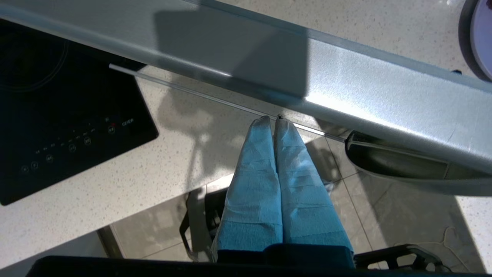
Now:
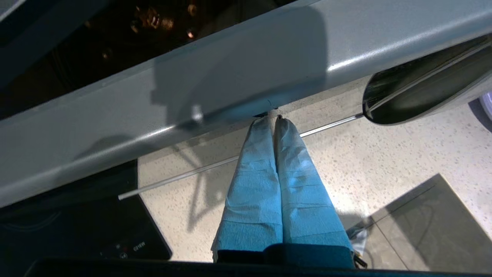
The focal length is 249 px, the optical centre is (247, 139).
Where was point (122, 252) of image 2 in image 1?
[110, 126]
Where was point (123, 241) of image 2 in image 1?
[112, 116]
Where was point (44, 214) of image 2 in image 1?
[34, 79]
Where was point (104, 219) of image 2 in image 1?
[95, 92]
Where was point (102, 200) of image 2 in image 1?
[95, 74]
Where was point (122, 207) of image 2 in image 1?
[115, 83]
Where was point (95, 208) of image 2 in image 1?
[87, 81]
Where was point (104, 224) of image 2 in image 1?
[95, 97]
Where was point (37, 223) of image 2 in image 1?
[26, 87]
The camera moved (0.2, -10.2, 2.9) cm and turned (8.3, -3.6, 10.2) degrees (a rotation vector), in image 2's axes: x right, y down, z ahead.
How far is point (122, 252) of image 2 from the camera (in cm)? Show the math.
Same point in image 1: (110, 126)
Lens distortion: small
Corrected for the turn = (110, 126) rotated by (-8.3, 3.6, -10.2) degrees = (131, 184)
Shift in y = 184 − 252 = -68 px
Pixels from centre = 184 − 139 = 45 px
Depth = (focal length × move down − pixels from centre × move ahead) / shift = (249 × (-10.2) − 45 × 2.9) / (-68) = (-2539.8 − 130.5) / (-68) = -2670.3 / (-68) = 39.3 cm
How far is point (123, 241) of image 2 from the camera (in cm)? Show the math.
Same point in image 1: (112, 116)
Lens distortion: small
Corrected for the turn = (112, 116) rotated by (-8.3, 3.6, -10.2) degrees = (132, 174)
Shift in y = 174 − 241 = -67 px
Pixels from centre = 174 − 139 = 35 px
Depth = (focal length × move down − pixels from centre × move ahead) / shift = (249 × (-10.2) − 35 × 2.9) / (-67) = (-2539.8 − 101.5) / (-67) = -2641.3 / (-67) = 39.4 cm
